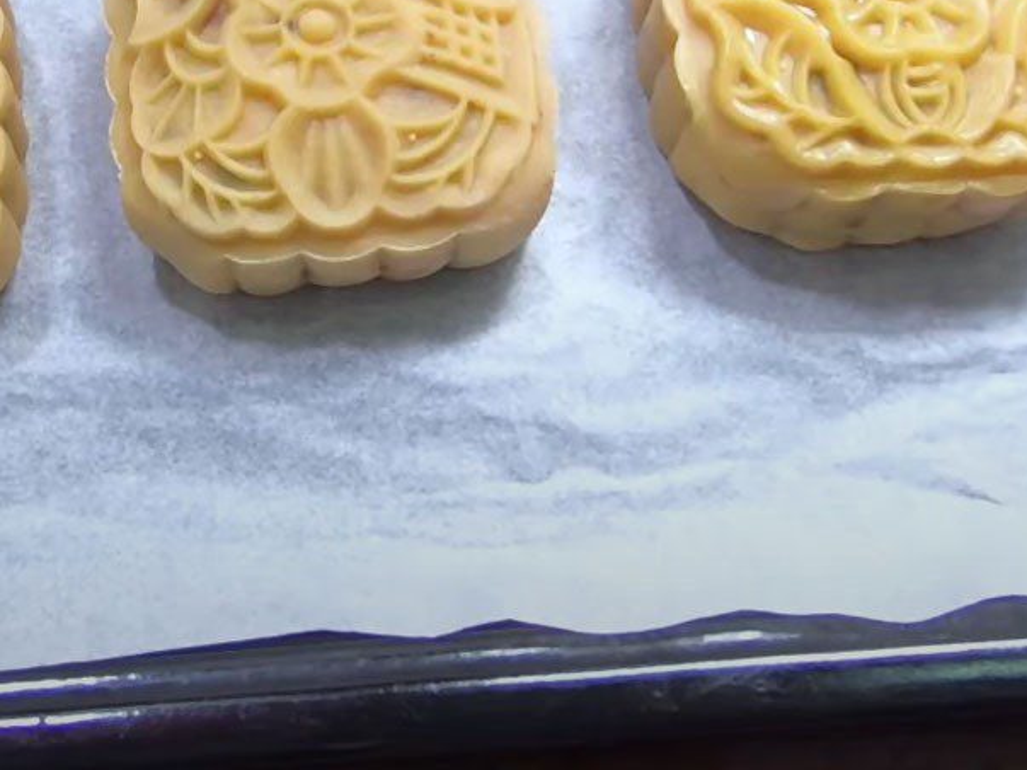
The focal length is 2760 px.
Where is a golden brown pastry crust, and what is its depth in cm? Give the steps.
Pixel: (331, 72)
Edges: (109, 68), (552, 79)
Span in pixels = √((552 - 109)² + (79 - 68)²) = 443 px
Physical span ≈ 5.7 cm
Distance = focal length × physical span / span in pixels = 2760 × 5.7 / 443 = 35.5 cm
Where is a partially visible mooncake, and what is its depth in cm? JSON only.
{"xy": [871, 29], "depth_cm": 36.5}
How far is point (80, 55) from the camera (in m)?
0.375
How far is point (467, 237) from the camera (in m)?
0.353
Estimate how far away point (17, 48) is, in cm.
37.2
